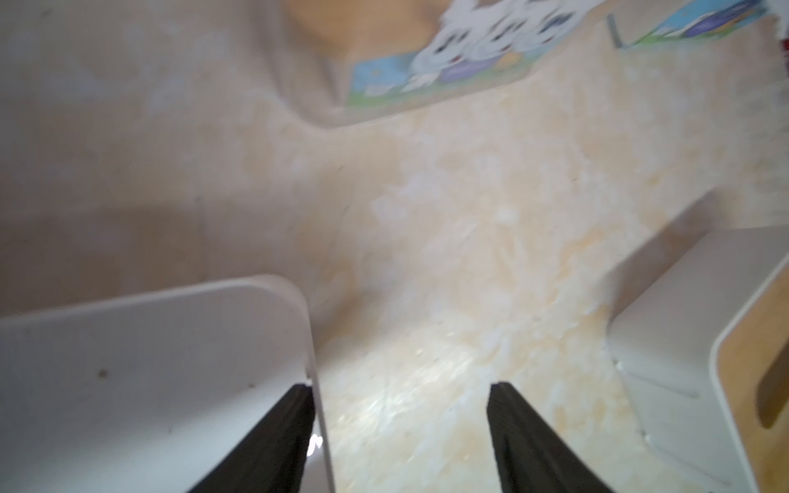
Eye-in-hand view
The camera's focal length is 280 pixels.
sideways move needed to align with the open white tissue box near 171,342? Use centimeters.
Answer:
Looks like 9.8 cm to the left.
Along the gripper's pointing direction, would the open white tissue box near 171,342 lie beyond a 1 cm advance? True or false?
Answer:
true
